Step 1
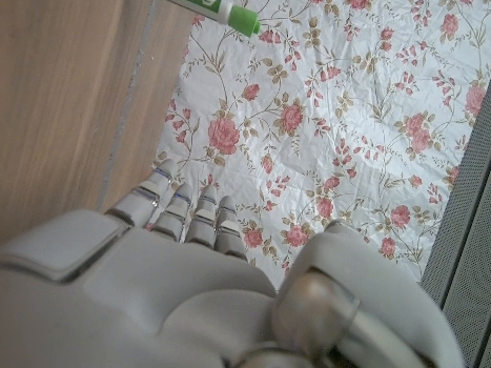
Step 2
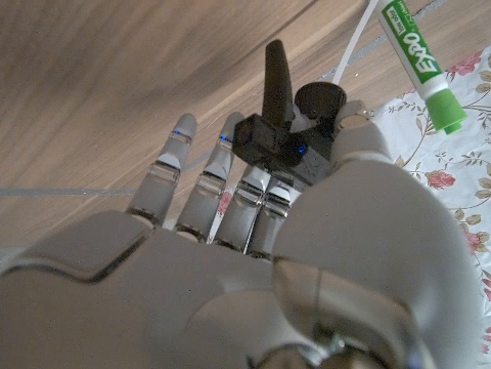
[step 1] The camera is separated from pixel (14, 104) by 11.3 cm.
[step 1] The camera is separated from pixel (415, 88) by 68.7 cm.
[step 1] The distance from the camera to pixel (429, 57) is 69.3 cm.
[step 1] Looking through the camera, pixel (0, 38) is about 9.7 cm away.
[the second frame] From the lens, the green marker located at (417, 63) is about 17.1 cm away.
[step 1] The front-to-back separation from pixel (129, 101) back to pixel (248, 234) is 32.4 cm.
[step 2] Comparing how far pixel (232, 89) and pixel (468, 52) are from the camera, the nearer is pixel (232, 89).
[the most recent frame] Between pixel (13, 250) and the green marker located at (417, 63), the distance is 59.4 cm.
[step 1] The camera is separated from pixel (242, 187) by 58.5 cm.
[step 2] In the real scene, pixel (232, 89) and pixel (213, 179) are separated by 13.2 cm, point to point.
